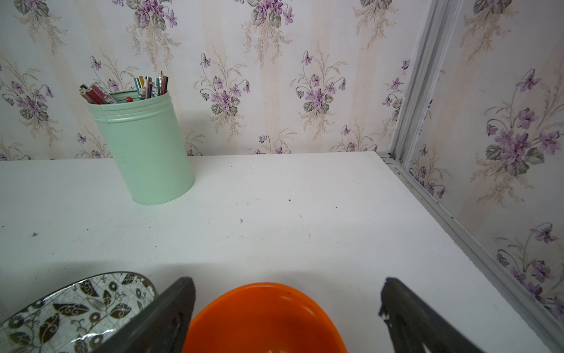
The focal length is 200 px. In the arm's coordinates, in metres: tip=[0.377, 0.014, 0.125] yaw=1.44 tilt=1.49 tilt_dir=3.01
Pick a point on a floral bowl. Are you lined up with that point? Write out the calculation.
Floral bowl: at (69, 321)
Going straight down, the gripper lands: below the picture
Offset right in the picture ≈ -0.170 m
Offset up in the picture ≈ 0.021 m
Picture right, in the arm's axes = (cos(yaw), sin(yaw)) = (cos(1.44), sin(1.44)) = (0.130, 0.991)
Picture up, in the arm's axes = (-sin(yaw), cos(yaw)) = (-0.991, 0.130)
Move = offset right · picture right + offset up · picture up = -0.170 · (0.130, 0.991) + 0.021 · (-0.991, 0.130) = (-0.043, -0.166) m
New position = tip + move = (0.377, 0.014) + (-0.043, -0.166) = (0.334, -0.152) m
Distance to move = √((-0.043)² + (-0.166)²) = 0.171 m
Lined up (within 0.02 m)? 0.171 ≥ 0.02, so no
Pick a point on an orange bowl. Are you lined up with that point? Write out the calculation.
Orange bowl: at (263, 318)
Going straight down, the gripper lands: below the picture
Offset right in the picture ≈ -0.018 m
Offset up in the picture ≈ 0.025 m
Picture right, in the arm's axes = (cos(yaw), sin(yaw)) = (cos(1.44), sin(1.44)) = (0.130, 0.991)
Picture up, in the arm's axes = (-sin(yaw), cos(yaw)) = (-0.991, 0.130)
Move = offset right · picture right + offset up · picture up = -0.018 · (0.130, 0.991) + 0.025 · (-0.991, 0.130) = (-0.027, -0.015) m
New position = tip + move = (0.377, 0.014) + (-0.027, -0.015) = (0.350, -0.001) m
Distance to move = √((-0.027)² + (-0.015)²) = 0.031 m
Lined up (within 0.02 m)? 0.031 ≥ 0.02, so no
